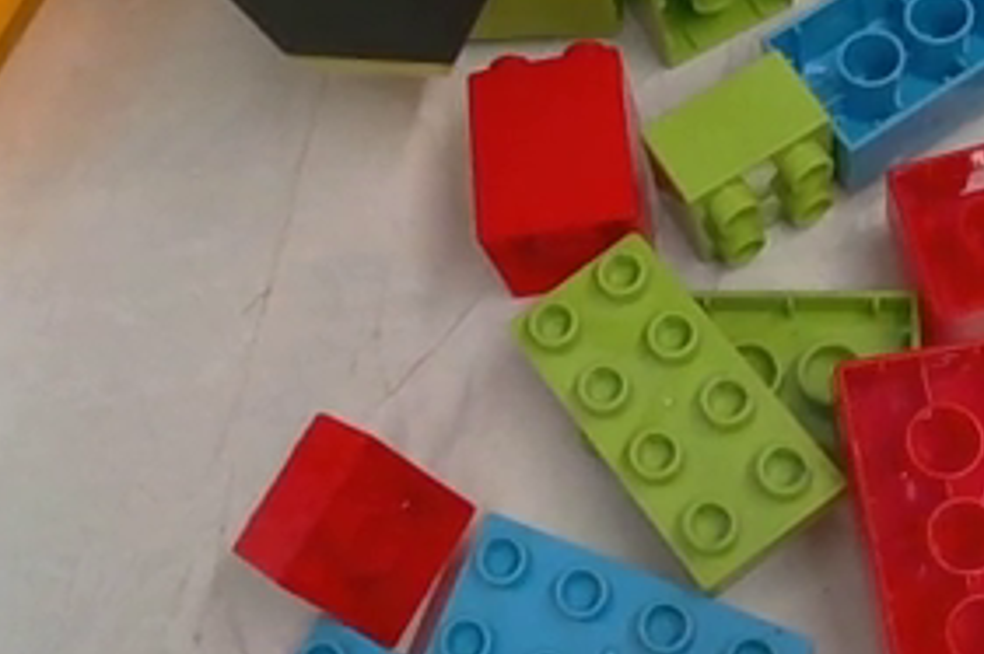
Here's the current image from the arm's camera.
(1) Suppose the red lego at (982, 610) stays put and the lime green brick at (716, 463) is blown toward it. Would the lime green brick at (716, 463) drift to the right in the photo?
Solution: yes
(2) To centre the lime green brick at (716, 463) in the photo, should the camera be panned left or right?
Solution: right
